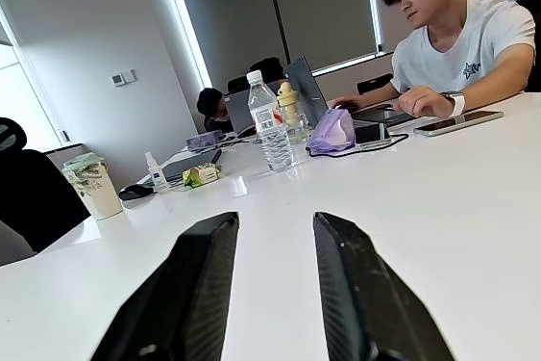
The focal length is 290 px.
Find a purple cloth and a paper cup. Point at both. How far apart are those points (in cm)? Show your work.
Purple cloth: pixel (332, 131), depth ~ 70.6 cm
Paper cup: pixel (92, 183), depth ~ 69.3 cm
Difference across the image ~ 58.7 cm
Depth difference = 70.6 - 69.3 = 1.3 cm
Distance = sqrt(difference across the image**2 + depth difference**2) = sqrt(58.7**2 + 1.3**2) = 58.7 cm
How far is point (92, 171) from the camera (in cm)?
68.7
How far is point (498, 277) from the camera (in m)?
0.225
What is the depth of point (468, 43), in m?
0.892
